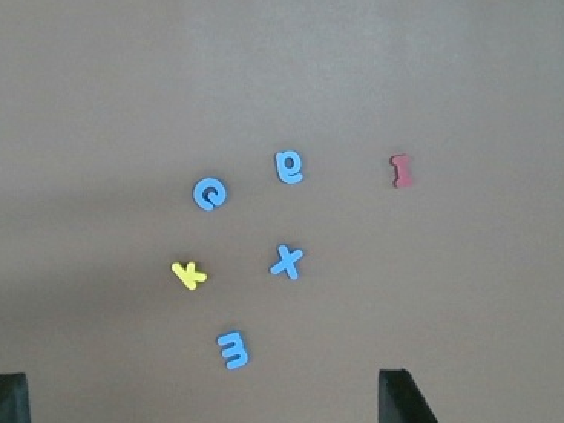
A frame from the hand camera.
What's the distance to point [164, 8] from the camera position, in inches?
I'd say 22.2 in.
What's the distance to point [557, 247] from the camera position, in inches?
I'd say 25.1 in.
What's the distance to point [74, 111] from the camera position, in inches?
I'd say 22.5 in.
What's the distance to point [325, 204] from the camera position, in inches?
I'd say 24.0 in.
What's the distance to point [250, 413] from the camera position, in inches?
I'd say 25.2 in.
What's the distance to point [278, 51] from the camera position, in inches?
I'd say 22.8 in.
